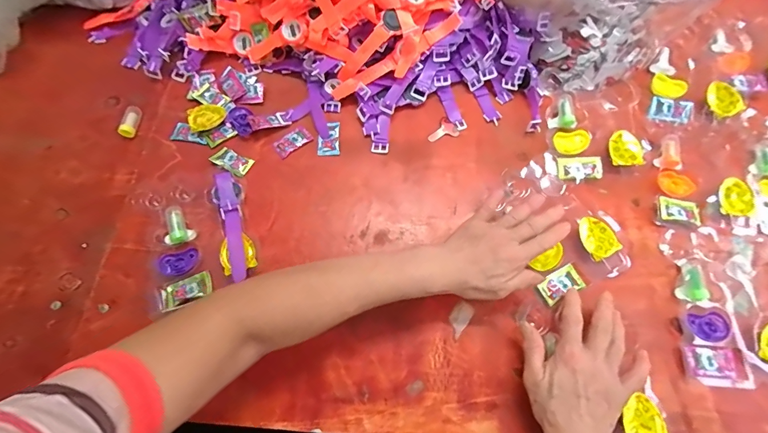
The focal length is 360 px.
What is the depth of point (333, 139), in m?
0.51
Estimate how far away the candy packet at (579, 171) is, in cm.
48.3
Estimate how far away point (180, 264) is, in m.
0.43
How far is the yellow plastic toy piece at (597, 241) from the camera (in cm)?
44.2
